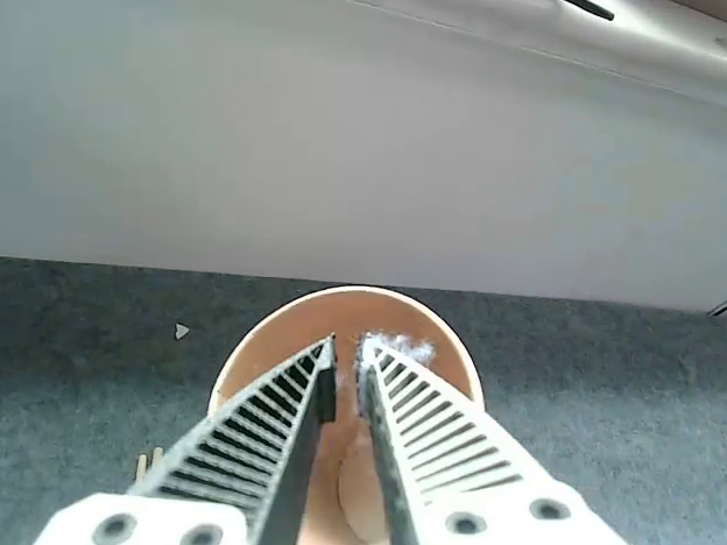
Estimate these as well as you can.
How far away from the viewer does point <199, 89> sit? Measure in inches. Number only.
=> 11.4
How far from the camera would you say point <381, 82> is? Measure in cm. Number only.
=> 30.3
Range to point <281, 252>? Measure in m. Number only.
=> 0.414
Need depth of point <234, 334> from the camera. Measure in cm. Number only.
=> 39.3
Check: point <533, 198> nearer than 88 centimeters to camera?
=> Yes
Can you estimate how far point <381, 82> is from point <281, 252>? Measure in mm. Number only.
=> 164
